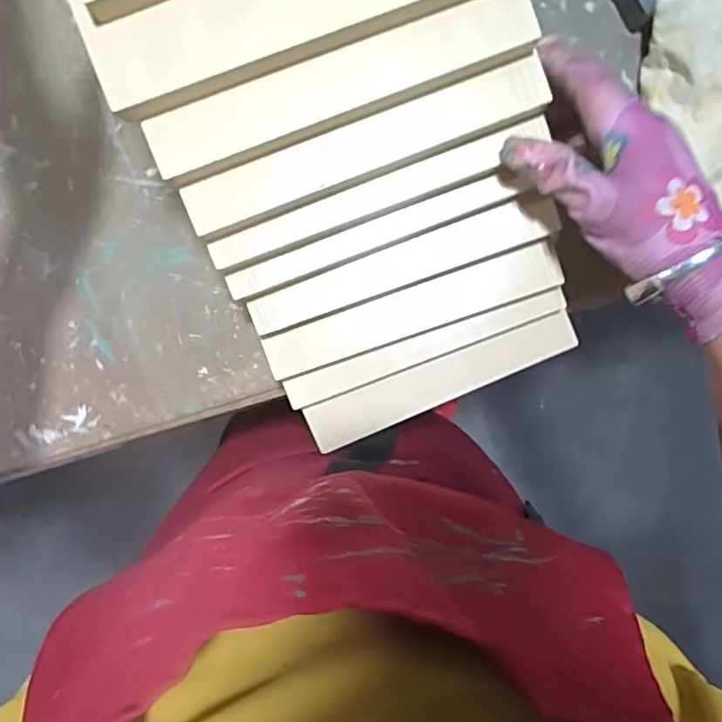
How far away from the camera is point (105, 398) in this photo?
41.5 cm

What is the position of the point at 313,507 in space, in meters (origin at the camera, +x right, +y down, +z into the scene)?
(-0.018, 0.059, 0.223)

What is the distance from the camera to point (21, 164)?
408mm

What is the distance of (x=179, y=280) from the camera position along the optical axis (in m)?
0.407

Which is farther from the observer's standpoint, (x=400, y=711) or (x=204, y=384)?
(x=204, y=384)

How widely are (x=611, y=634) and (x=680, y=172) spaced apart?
220 mm

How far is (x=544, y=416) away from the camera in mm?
1305

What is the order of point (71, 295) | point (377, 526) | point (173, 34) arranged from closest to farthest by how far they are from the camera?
point (377, 526) → point (173, 34) → point (71, 295)

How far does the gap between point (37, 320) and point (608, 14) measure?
0.463m

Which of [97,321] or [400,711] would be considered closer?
[400,711]

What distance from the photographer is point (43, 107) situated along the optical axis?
402 mm

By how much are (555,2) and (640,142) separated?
187 mm

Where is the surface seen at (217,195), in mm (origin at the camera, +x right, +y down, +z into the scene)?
(-74, -86, 296)

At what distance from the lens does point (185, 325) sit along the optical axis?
1.343 ft

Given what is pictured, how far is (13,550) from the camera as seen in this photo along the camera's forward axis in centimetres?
140.6

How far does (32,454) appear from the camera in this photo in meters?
0.423

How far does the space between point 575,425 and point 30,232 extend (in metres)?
1.174

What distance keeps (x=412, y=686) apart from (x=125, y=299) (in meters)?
0.336

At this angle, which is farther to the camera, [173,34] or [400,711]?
[173,34]

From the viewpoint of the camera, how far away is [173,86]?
263 mm

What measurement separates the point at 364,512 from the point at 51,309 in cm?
30.9

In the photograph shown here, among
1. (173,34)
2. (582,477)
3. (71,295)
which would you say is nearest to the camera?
(173,34)

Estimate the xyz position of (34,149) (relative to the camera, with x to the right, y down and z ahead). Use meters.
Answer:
(-0.229, -0.149, 0.408)
